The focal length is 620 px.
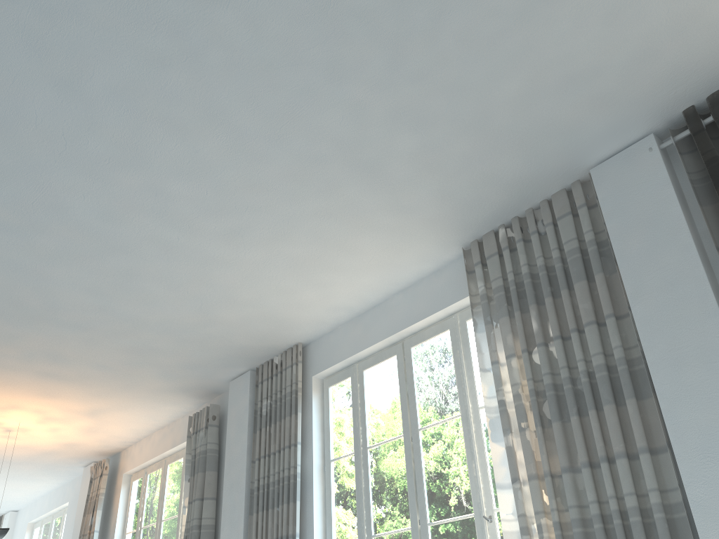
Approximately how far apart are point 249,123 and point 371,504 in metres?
2.76

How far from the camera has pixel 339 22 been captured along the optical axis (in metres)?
2.59

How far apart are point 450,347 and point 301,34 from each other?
2356 mm

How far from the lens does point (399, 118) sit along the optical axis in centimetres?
310

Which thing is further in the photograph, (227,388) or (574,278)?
(227,388)

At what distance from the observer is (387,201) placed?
3682 millimetres

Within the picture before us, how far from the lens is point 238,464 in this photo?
5.48 meters

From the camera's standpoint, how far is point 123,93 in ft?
9.42

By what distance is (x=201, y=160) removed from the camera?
329 centimetres

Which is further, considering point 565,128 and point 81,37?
point 565,128

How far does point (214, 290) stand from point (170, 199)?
3.58 ft

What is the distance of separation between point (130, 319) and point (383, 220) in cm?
228

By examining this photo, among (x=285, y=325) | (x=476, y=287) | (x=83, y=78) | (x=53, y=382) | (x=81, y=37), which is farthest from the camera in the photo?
(x=53, y=382)

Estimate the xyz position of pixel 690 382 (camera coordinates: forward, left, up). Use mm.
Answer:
(2736, -1455, -461)

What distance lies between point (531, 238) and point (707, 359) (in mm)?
1327

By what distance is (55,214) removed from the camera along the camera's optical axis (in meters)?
3.63

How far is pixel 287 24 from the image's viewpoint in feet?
8.50

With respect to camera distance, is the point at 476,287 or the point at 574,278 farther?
the point at 476,287

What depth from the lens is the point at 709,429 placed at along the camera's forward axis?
8.60ft

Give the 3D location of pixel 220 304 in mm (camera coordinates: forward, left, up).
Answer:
(4699, 1052, -208)

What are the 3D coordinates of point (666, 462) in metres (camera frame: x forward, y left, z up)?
(2.79, -1.38, -0.83)

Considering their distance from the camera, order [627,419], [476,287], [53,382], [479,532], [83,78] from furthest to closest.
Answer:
[53,382] → [476,287] → [479,532] → [627,419] → [83,78]

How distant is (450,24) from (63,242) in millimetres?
2700
